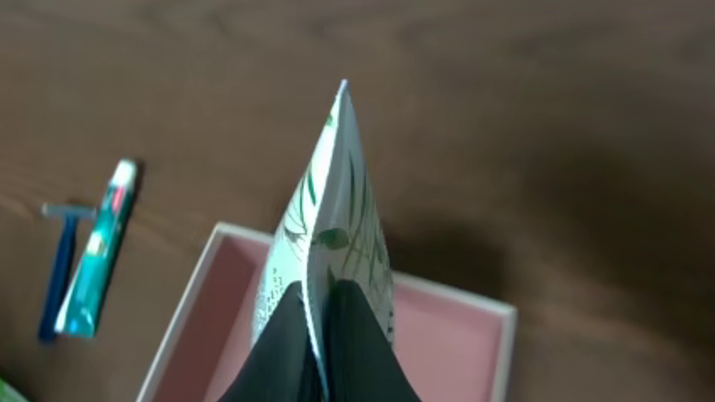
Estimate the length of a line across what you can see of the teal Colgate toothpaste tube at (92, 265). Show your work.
Actual span ≈ 14.6 cm
Opposite edges: (73, 334), (122, 160)
Apparent span = √((122 − 73)² + (334 − 160)²) = 181 px
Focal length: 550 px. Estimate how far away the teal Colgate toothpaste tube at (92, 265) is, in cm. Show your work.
Depth = focal length × actual span / apparent span = 550 × 14.6 / 181 = 44.4 cm
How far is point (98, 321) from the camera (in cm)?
43.6
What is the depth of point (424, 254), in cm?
41.6
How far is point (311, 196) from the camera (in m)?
0.10
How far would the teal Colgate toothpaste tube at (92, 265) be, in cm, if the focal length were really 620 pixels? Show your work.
Depth = focal length × actual span / apparent span = 620 × 14.6 / 181 = 50.0 cm
